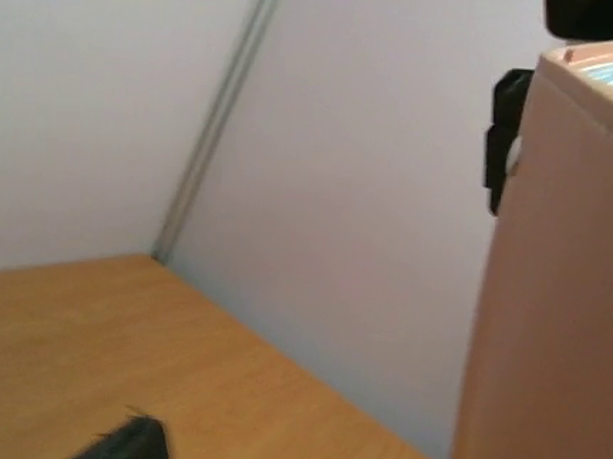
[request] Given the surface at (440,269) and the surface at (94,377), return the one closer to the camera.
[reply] surface at (94,377)
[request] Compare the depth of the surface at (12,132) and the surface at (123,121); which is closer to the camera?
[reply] surface at (12,132)
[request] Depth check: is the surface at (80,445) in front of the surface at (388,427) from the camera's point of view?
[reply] yes
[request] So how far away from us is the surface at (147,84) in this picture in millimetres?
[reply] 835
